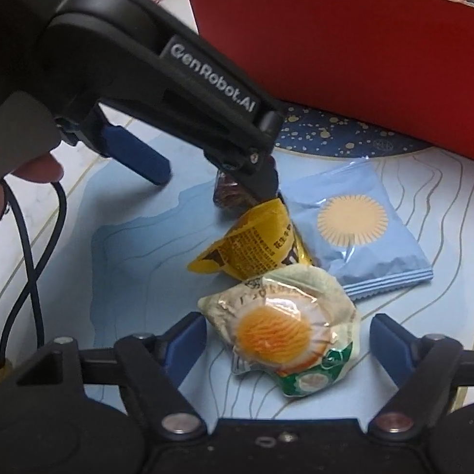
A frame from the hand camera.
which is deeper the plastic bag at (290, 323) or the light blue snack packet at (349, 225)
the light blue snack packet
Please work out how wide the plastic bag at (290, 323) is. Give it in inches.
around 2.2 in
